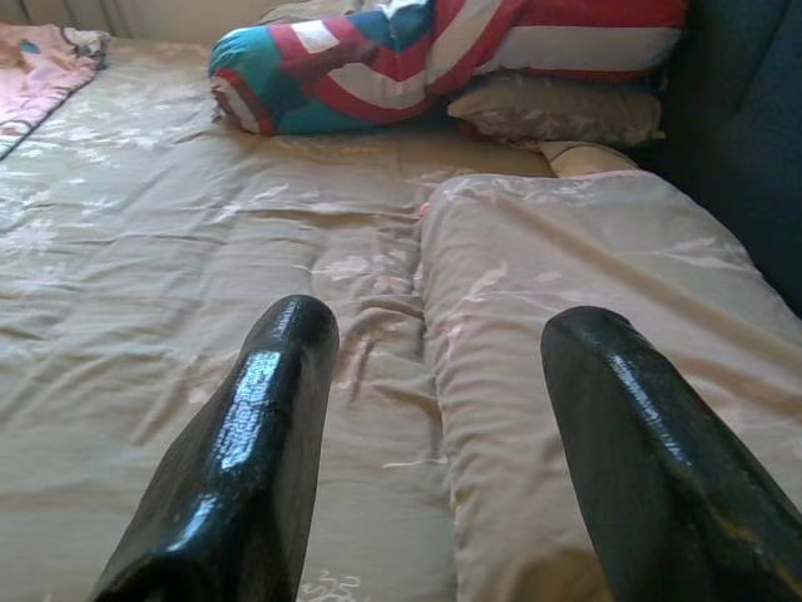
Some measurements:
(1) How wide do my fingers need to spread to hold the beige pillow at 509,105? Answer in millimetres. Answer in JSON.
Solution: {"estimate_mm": 114}
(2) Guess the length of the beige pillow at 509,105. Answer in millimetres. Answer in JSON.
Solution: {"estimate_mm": 418}
